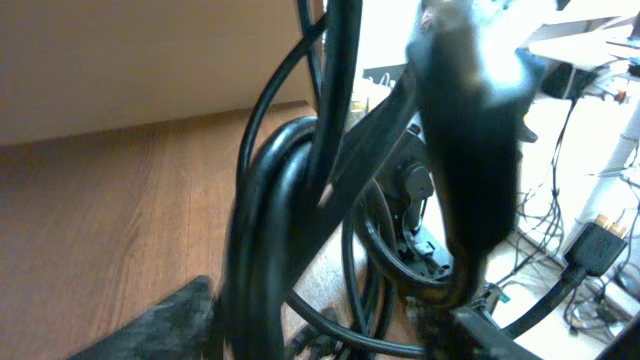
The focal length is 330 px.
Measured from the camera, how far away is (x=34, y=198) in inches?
22.11

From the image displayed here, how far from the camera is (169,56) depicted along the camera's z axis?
73.6cm

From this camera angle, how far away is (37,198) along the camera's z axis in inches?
22.10

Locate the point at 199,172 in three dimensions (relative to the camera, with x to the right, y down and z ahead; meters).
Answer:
(-0.229, -0.015, 0.613)

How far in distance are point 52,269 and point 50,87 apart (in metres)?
0.490

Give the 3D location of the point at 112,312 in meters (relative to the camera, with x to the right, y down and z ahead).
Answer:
(-0.242, 0.153, 0.374)

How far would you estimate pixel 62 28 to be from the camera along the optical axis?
657 millimetres

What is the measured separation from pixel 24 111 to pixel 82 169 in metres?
0.251

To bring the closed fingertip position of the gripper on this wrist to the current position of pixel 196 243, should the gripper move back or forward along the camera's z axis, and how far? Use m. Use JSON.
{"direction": "forward", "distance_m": 0.365}

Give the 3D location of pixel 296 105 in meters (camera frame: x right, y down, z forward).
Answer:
(-0.064, -0.198, 0.856)

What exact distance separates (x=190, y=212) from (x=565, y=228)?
1569 mm

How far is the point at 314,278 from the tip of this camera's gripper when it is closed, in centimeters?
32.3

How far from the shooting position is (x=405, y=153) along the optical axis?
13.56 inches

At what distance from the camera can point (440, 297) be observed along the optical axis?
0.084 m

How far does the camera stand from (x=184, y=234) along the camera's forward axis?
0.476 meters

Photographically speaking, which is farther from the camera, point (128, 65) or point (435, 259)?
point (128, 65)

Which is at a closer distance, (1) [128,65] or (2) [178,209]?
(2) [178,209]

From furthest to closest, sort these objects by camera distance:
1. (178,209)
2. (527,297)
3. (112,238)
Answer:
(527,297) → (178,209) → (112,238)

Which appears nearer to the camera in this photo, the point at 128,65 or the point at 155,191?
the point at 155,191

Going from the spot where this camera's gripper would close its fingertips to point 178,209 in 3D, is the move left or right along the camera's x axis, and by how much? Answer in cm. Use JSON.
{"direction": "left", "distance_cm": 23.0}

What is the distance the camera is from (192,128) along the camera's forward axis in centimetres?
77.0

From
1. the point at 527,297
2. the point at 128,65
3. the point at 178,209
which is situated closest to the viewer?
the point at 178,209

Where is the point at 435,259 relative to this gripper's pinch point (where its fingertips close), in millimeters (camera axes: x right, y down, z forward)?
(136, 59, 287)

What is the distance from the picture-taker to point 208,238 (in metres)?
0.469

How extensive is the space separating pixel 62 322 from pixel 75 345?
42 mm

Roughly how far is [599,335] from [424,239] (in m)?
1.331

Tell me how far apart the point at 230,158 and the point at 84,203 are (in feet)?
0.846
